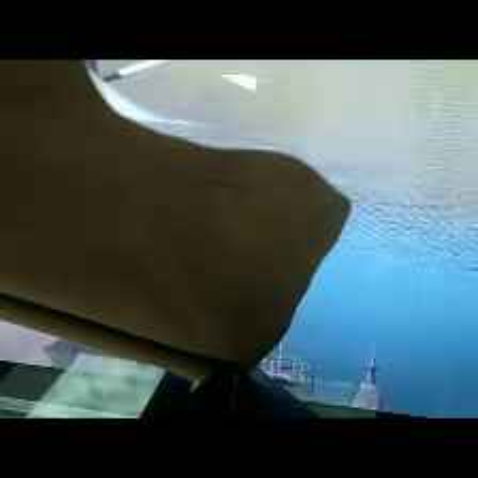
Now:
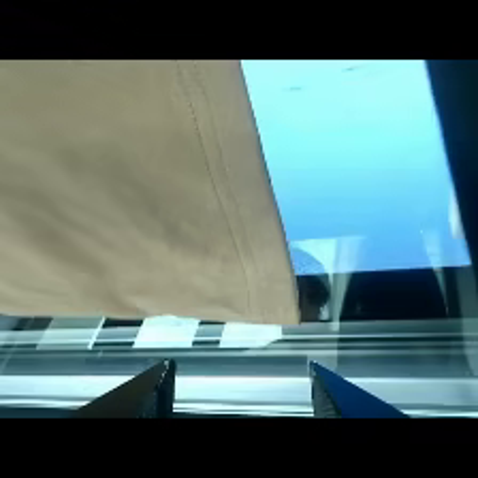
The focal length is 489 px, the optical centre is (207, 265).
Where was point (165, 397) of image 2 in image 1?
on the gripper
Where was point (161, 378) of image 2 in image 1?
on the gripper
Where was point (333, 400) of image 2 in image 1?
on the gripper
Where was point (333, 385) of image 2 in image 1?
on the gripper
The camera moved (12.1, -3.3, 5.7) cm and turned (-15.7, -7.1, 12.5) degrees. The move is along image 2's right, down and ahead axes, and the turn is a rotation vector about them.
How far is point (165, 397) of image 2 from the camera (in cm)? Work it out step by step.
Same point in image 1: it moves with the camera, so can't triangulate
Estimated depth ~ 17.9 cm
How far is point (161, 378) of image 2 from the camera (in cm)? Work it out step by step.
Same point in image 1: it moves with the camera, so can't triangulate
Estimated depth ~ 17.2 cm
